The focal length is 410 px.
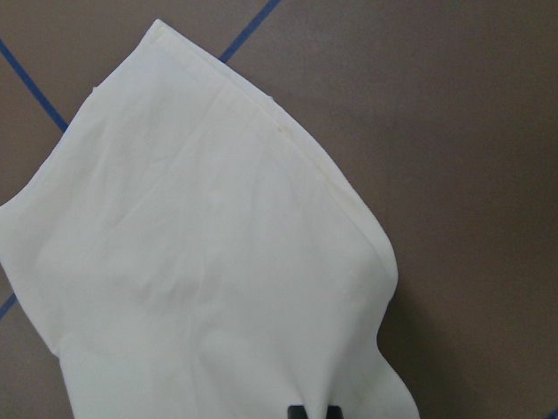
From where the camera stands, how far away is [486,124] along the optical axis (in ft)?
1.008

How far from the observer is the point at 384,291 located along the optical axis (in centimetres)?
22.8

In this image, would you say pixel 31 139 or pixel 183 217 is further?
pixel 31 139

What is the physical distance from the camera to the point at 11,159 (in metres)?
0.474

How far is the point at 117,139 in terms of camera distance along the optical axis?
1.337ft

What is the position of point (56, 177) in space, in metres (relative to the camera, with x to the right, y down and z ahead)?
(-0.237, -0.034, 0.435)

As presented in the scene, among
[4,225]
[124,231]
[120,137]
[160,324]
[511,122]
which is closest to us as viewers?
[511,122]

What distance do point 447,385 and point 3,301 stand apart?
44.0cm

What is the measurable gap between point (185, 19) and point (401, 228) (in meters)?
0.308

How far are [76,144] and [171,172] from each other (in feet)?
0.454

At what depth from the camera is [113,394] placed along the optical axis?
1.129ft

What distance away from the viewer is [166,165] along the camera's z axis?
0.373 m

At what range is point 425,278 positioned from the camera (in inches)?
11.88

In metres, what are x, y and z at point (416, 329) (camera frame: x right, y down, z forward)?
(0.100, 0.087, 0.298)

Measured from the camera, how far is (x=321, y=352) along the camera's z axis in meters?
0.165

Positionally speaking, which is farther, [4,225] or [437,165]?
[4,225]

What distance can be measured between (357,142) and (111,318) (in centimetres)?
26.4

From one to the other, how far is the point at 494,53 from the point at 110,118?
356 mm

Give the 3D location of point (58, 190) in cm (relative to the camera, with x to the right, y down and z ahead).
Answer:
(-23.1, -2.0, 42.9)

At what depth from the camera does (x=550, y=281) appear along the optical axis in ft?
0.902

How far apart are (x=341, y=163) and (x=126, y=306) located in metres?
0.224

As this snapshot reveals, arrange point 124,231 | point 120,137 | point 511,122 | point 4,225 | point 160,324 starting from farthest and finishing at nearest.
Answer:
point 4,225
point 120,137
point 124,231
point 160,324
point 511,122
